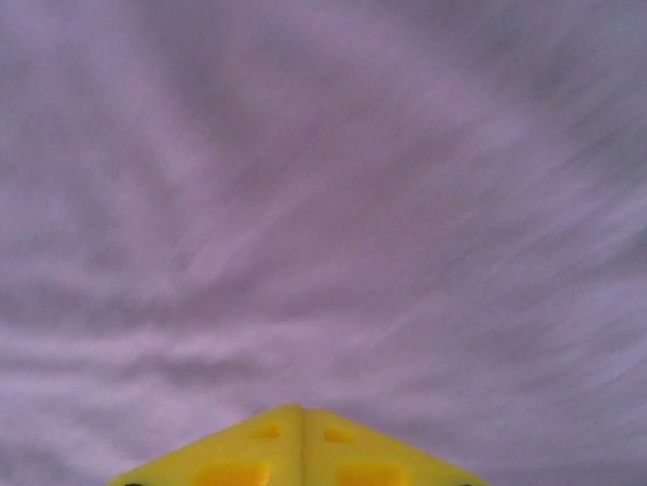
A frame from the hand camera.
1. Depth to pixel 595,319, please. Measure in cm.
~12.0 cm
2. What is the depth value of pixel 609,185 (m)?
~0.107 m
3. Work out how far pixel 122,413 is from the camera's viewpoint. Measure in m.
~0.152 m
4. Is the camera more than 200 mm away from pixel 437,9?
no
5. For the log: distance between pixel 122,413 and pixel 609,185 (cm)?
~14.5 cm
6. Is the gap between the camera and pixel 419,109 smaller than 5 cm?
no
